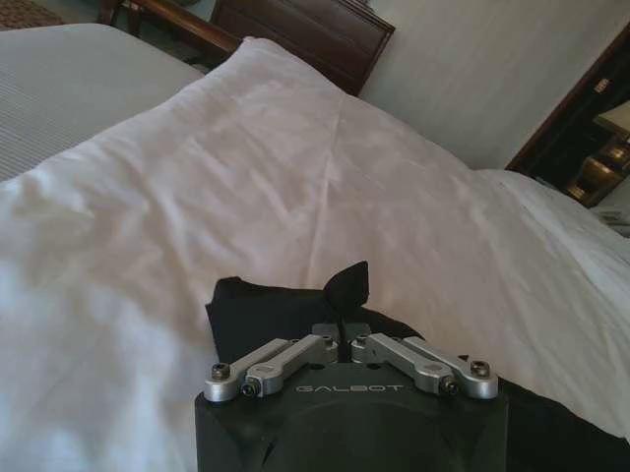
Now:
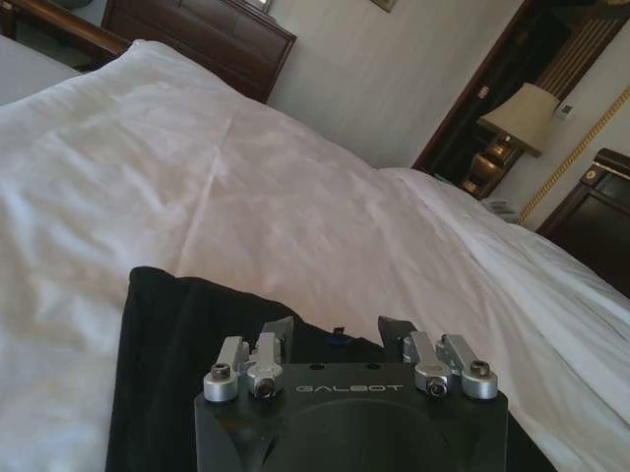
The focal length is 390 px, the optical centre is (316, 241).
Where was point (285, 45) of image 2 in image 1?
[383, 37]
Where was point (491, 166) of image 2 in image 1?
[606, 171]
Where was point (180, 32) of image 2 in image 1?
[280, 26]
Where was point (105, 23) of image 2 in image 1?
[214, 18]
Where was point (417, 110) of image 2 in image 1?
[519, 105]
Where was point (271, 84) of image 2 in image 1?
[364, 76]
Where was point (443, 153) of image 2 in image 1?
[545, 153]
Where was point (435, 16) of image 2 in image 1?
[551, 0]
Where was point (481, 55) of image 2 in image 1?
[604, 43]
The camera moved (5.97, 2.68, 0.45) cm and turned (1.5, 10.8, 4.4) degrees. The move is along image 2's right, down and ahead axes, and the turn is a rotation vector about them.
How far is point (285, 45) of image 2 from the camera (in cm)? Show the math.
Same point in image 1: (383, 37)
Lens distortion: small
Without the rotation = (383, 37) rotated by (-1.5, -10.8, -4.4) degrees = (293, 50)
Disparity in x = 293 - 285 = 8 px, too small to triangulate
Estimated depth ~ 270.1 cm
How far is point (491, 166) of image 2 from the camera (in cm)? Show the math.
Same point in image 1: (606, 171)
Lens distortion: small
Without the rotation = (606, 171) rotated by (-1.5, -10.8, -4.4) degrees = (499, 171)
Disparity in x = 499 - 491 = 8 px, too small to triangulate
Estimated depth ~ 241.5 cm
